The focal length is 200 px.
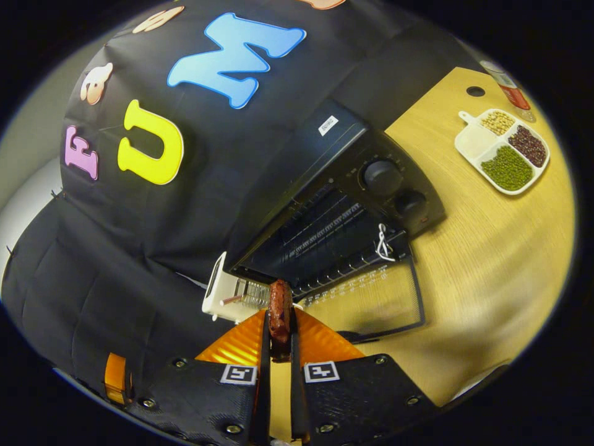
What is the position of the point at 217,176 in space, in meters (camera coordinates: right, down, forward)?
(-0.246, -0.169, 0.572)

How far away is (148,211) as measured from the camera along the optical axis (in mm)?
649

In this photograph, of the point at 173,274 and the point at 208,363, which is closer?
the point at 208,363

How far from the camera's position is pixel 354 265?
0.888ft

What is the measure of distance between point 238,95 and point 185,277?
946 mm

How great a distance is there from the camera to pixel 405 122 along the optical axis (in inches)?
14.40

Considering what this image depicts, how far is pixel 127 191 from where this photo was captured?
582 mm

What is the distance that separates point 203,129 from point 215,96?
115 millimetres

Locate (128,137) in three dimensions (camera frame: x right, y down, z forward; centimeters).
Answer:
(-56.9, -34.8, 43.7)

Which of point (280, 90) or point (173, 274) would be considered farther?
point (173, 274)

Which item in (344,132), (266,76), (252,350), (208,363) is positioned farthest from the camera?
(266,76)

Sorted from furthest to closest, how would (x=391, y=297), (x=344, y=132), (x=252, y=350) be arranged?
(x=391, y=297)
(x=344, y=132)
(x=252, y=350)

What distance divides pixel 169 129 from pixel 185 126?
0.055 metres

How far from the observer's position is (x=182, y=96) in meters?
0.382

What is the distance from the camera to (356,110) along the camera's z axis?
40.2cm

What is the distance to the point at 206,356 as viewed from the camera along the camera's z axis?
6.6 cm

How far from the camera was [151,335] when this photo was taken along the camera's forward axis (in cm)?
74.5

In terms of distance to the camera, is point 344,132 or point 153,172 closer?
point 344,132

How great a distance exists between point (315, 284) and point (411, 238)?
17.8 cm

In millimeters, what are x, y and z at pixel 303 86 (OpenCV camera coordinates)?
(27, -378, 379)

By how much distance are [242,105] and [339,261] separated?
479 millimetres

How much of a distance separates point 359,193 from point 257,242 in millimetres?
156

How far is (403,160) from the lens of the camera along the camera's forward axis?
163mm
